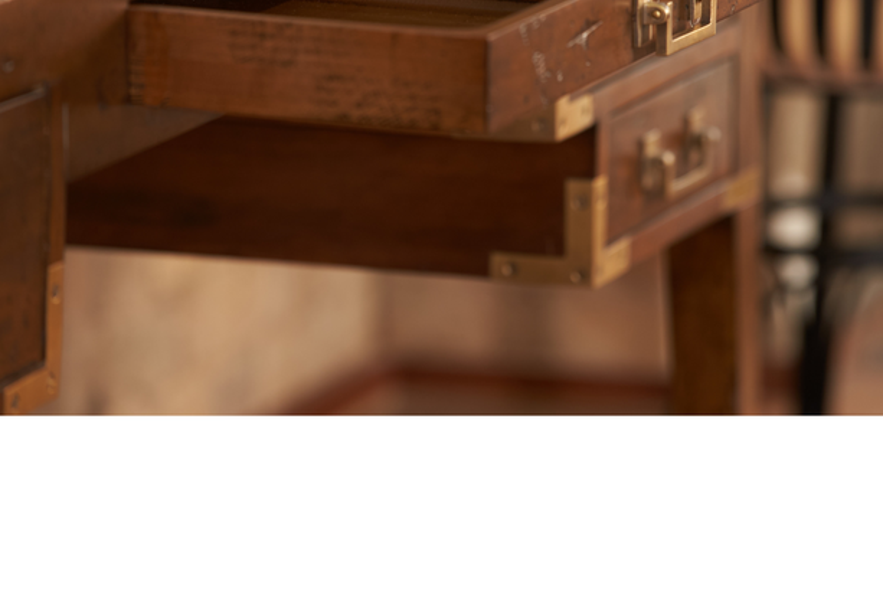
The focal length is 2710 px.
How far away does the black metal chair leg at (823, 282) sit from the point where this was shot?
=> 2.51 m
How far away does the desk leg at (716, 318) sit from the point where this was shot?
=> 2.26 m
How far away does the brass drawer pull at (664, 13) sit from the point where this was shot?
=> 1.52 m
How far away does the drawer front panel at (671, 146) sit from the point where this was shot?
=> 2.02 m
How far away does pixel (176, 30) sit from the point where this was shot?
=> 1.47 m
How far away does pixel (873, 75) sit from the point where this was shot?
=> 2.41 m
